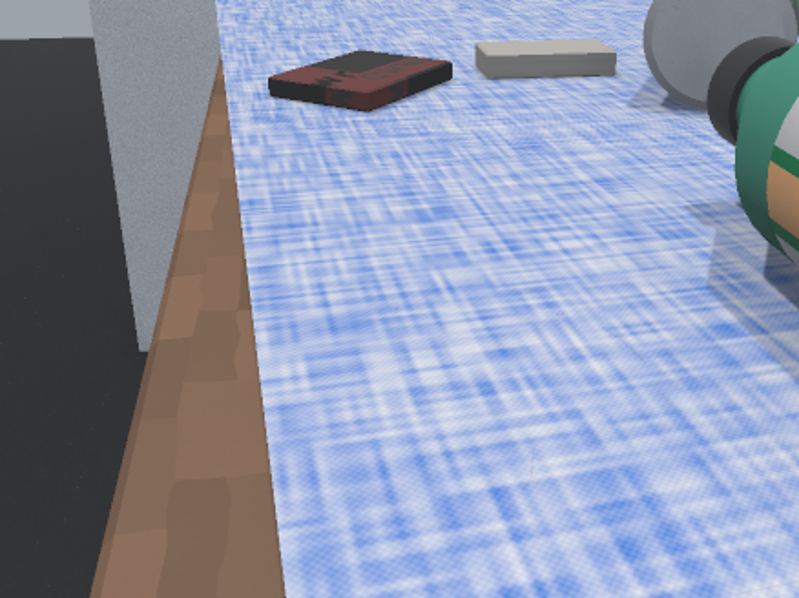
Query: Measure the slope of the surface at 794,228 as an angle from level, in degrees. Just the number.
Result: 73
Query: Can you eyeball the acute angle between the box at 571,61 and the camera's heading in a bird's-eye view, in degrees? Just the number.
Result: 85
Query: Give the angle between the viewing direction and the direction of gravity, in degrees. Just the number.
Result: 63
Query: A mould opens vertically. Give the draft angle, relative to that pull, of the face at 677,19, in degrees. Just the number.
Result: 0
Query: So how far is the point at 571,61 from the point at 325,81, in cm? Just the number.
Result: 10.6
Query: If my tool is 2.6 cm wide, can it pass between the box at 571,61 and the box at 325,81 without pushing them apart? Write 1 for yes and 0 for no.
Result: 0
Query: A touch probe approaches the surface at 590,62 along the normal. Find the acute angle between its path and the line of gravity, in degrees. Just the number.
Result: 89
